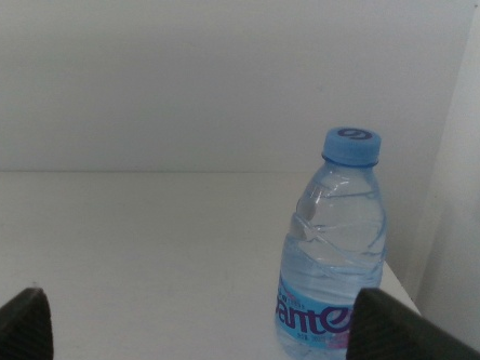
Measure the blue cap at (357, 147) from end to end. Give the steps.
Actual size ≈ 2.9 cm
Edges: (325, 143), (378, 150)
Apparent size = √((378 − 325)² + (150 − 143)²) = 53 px
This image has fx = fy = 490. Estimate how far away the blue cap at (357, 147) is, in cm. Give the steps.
Depth = focal length × actual size ÷ apparent size = 490 × 2.9 ÷ 53 = 26.8 cm
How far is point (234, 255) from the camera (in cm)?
46.2
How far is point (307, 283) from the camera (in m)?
0.311
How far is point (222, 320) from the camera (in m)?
0.381
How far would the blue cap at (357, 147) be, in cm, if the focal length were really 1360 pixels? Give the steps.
Depth = focal length × actual size ÷ apparent size = 1360 × 2.9 ÷ 53 = 74.4 cm
